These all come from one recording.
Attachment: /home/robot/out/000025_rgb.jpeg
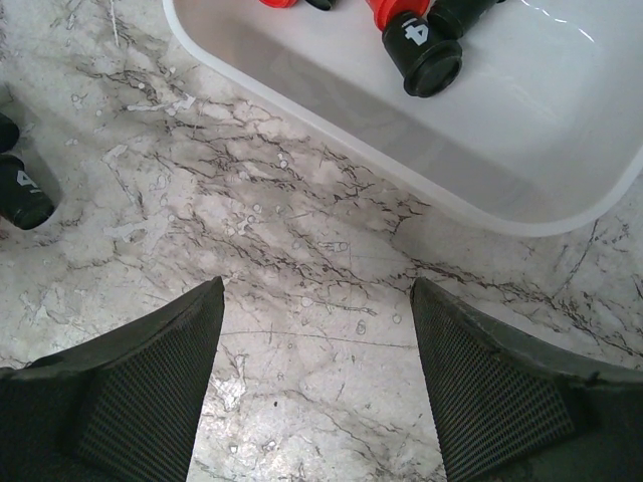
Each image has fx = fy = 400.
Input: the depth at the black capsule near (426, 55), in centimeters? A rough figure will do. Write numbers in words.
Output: Twenty-one centimetres
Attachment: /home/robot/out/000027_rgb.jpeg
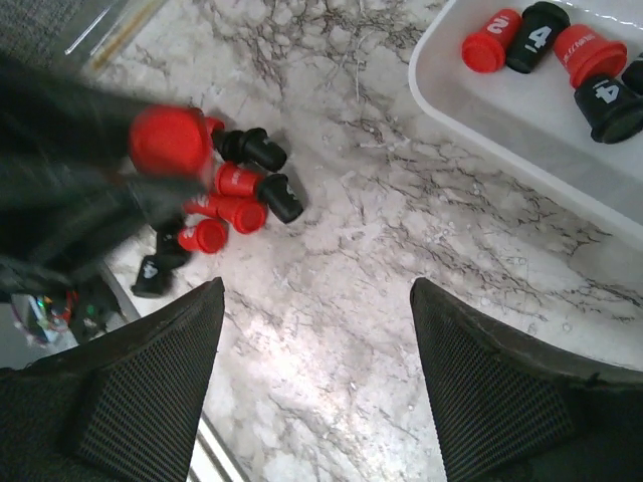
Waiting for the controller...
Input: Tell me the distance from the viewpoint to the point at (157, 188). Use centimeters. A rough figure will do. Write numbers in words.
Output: Sixteen centimetres
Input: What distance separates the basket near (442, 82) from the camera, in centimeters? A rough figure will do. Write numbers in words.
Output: Thirty-three centimetres
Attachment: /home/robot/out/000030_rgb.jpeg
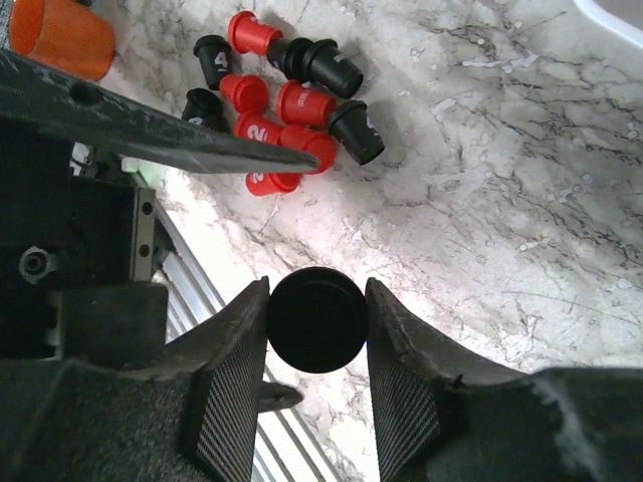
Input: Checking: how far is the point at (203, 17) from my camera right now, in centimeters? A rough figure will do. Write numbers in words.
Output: Forty-two centimetres
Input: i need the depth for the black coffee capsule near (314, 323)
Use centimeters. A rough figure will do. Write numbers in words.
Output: Thirteen centimetres
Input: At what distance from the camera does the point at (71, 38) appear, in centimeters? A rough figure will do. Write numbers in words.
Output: Forty-five centimetres
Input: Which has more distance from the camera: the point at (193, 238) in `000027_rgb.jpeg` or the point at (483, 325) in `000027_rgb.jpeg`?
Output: The point at (193, 238) in `000027_rgb.jpeg`
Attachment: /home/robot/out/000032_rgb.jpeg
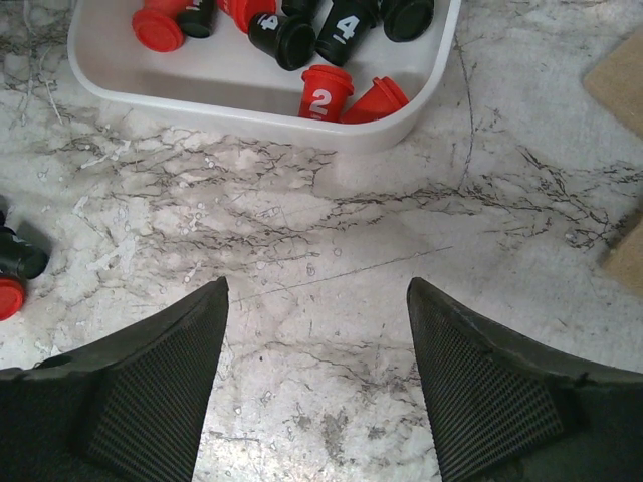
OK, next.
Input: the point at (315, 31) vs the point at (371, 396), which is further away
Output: The point at (315, 31)
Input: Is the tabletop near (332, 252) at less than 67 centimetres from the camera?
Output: Yep
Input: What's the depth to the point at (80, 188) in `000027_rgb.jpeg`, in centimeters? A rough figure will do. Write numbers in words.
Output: Fifteen centimetres
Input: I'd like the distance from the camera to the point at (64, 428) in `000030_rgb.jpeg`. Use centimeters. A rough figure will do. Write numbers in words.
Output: Three centimetres
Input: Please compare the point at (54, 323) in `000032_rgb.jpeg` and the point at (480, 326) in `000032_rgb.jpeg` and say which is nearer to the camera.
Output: The point at (480, 326) in `000032_rgb.jpeg`
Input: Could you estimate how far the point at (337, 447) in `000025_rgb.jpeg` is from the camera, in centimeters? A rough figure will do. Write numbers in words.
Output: Twenty-three centimetres
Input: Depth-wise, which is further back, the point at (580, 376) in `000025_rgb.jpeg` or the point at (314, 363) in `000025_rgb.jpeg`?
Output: The point at (314, 363) in `000025_rgb.jpeg`
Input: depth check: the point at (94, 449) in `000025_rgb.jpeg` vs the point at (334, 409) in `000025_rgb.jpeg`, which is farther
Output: The point at (334, 409) in `000025_rgb.jpeg`
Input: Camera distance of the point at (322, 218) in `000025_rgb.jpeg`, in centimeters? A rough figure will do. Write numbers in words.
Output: Twenty-four centimetres
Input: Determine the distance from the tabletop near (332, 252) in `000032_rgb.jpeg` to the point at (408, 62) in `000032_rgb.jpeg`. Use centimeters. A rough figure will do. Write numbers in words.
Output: Fourteen centimetres
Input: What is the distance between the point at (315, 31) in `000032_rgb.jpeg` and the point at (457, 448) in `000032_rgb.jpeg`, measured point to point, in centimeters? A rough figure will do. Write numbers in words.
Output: Twenty-nine centimetres
